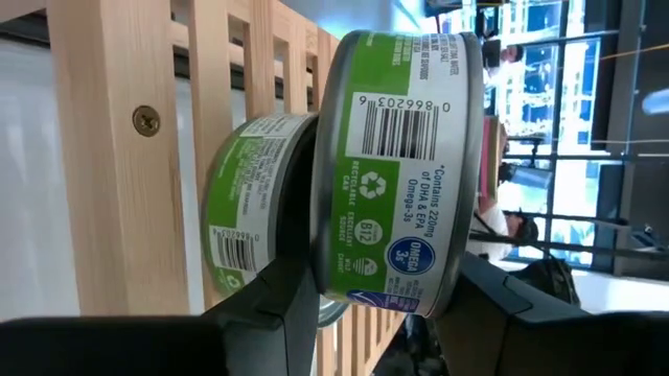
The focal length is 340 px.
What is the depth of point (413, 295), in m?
0.076
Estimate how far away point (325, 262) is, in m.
0.076
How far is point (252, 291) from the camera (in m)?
0.067
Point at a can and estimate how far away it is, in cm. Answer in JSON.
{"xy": [400, 137], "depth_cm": 6.8}
